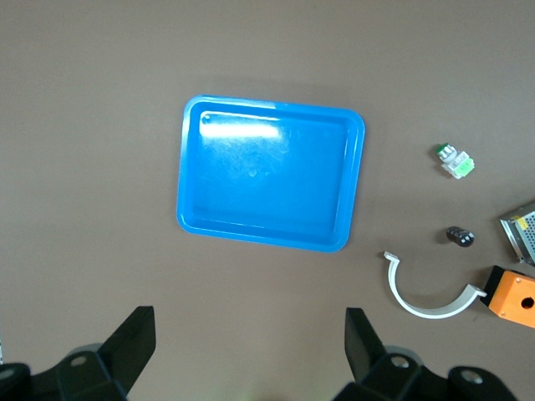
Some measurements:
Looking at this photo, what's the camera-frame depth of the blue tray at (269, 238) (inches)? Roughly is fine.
24 in
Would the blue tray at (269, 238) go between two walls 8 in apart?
no
